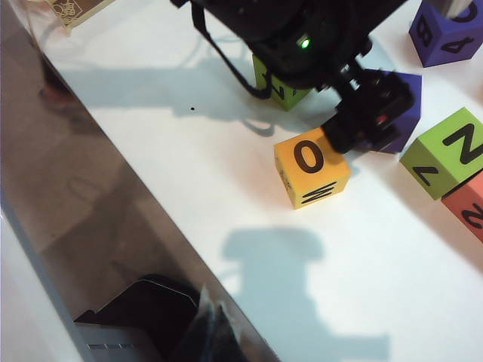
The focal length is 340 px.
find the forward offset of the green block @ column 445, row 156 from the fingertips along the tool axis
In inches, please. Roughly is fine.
7
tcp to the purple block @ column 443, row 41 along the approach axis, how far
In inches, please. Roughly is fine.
11
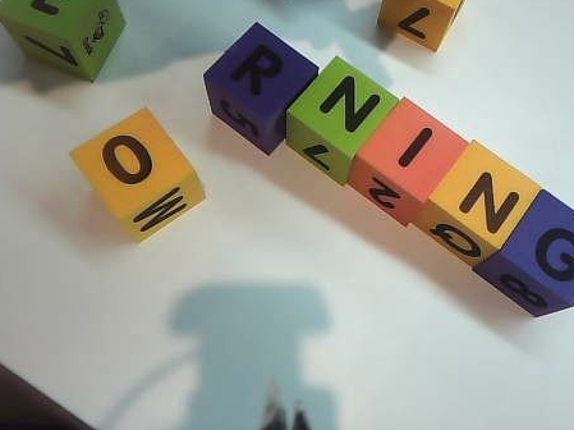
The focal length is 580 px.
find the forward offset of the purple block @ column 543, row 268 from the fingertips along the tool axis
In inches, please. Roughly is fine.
8
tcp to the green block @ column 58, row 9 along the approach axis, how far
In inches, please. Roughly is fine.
11
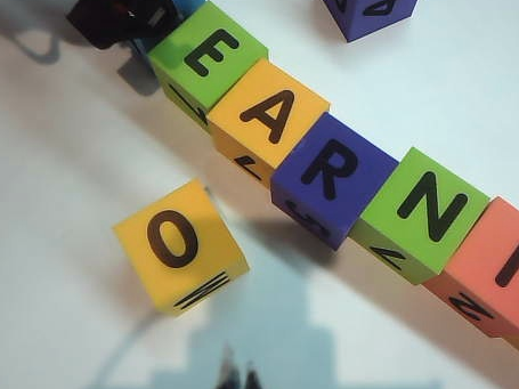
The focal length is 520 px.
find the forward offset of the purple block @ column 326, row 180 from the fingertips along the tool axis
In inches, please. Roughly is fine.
6
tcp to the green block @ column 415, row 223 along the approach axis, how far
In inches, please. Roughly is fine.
5
